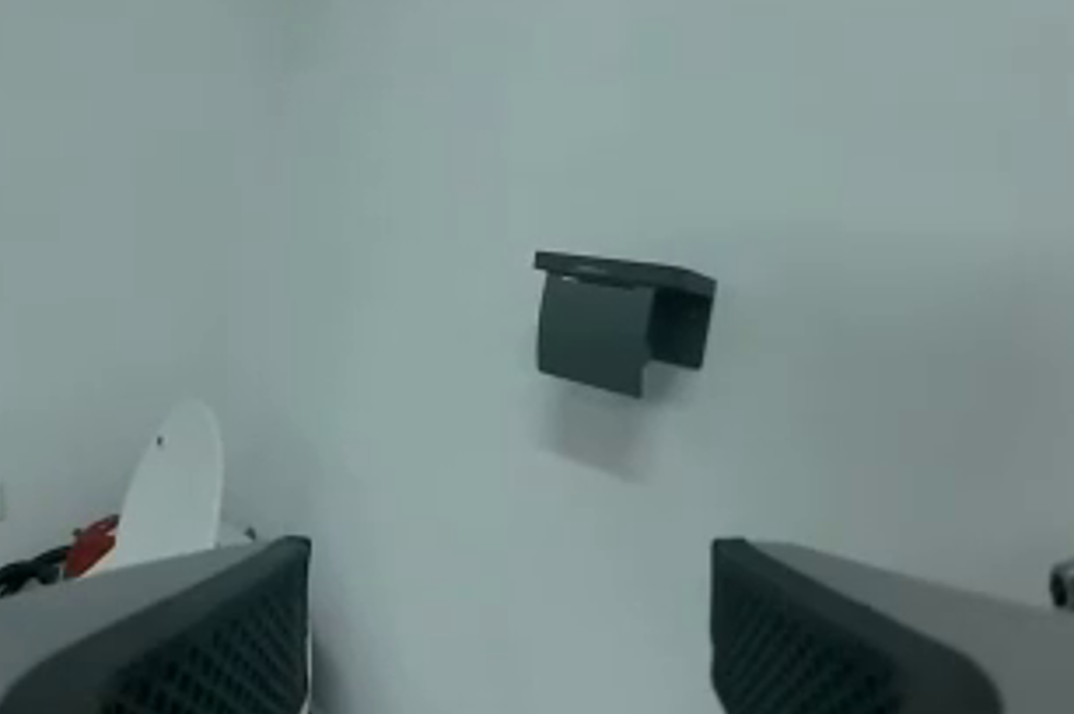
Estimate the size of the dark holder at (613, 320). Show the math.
True span ≈ 18.1 cm
Opposite edges: (540, 319), (704, 337)
Span in the image = √((704 − 540)² + (337 − 319)²) = 165 px
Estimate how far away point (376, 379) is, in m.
0.897
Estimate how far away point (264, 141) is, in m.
1.281
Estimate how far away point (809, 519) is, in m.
0.458
